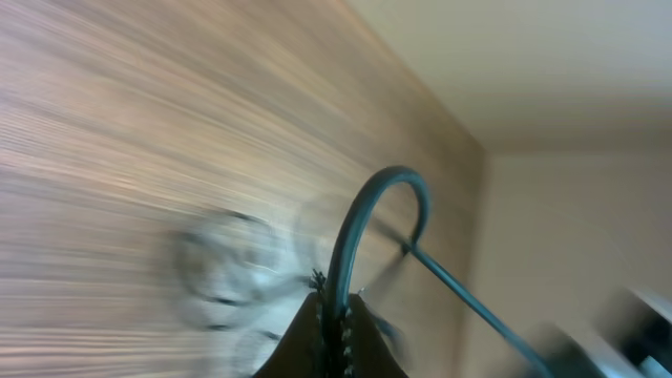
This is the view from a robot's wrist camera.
front-most of pixel [513, 192], pixel [93, 237]: pixel [93, 237]
front-most of pixel [196, 72], pixel [298, 345]: pixel [298, 345]
front-most of pixel [122, 133], pixel [217, 134]: pixel [122, 133]
pixel [186, 209] z-depth (centimetres): 36.7
point-to-point distance pixel [513, 192]–pixel [196, 72] (centimetres): 89.8
distance from pixel [298, 345] to pixel [122, 133] (centimetres): 33.5
